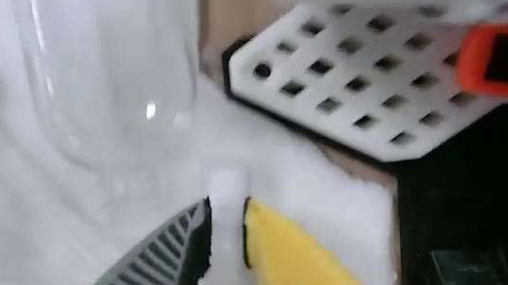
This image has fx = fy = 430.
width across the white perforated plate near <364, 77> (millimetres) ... 34
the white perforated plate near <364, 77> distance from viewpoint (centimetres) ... 10.6
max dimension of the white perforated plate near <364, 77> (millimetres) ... 62
